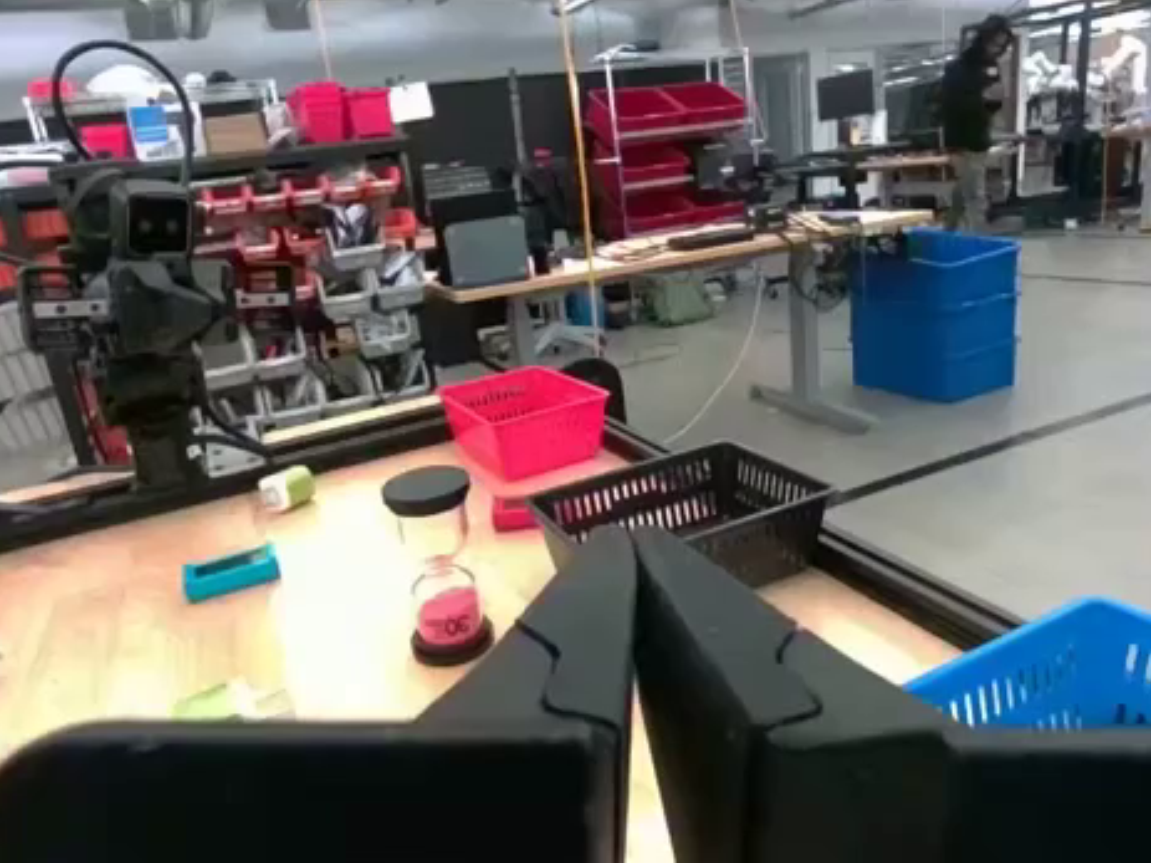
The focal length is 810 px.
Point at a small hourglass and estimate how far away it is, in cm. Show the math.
Location: (426, 493)
Edges: (423, 468), (453, 664)
Size in the image = sqrt((453 - 423)^2 + (664 - 468)^2) = 198 px
Physical size ≈ 10.5 cm
Distance = focal length * physical size / size in the image = 810 * 10.5 / 198 = 43.0 cm
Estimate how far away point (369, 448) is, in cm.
75.8
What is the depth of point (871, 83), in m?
4.273
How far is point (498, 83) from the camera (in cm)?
409.2
